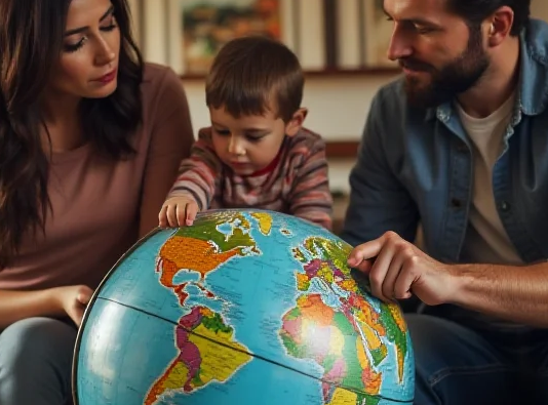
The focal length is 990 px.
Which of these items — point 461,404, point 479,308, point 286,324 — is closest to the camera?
point 286,324

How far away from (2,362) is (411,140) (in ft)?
3.04

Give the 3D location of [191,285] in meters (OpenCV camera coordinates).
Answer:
(-0.10, 0.10, 1.19)

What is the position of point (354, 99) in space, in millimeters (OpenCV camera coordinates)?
(487, -620, 6014)

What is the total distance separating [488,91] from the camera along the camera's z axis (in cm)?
202

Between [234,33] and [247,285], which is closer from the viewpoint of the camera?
[247,285]

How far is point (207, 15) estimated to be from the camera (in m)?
6.15

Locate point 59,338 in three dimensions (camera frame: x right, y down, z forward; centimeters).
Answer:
(-39, 25, 182)

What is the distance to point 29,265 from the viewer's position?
81.9 inches

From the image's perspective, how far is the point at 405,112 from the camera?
2.11 m

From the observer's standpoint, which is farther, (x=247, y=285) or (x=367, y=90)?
(x=367, y=90)

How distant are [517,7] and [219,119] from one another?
0.64 meters

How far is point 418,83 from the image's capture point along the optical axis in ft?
6.59

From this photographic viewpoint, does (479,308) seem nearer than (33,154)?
Yes

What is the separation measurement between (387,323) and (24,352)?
781mm

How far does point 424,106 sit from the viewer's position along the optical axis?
2036 millimetres

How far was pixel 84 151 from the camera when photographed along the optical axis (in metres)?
2.12

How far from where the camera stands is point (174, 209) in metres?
1.62

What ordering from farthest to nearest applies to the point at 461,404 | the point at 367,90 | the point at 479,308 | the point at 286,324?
the point at 367,90 > the point at 461,404 > the point at 479,308 > the point at 286,324

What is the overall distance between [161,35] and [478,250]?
445 cm

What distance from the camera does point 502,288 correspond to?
5.08ft

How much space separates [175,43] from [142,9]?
1.06 ft

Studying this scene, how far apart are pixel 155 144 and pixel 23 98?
0.96 feet
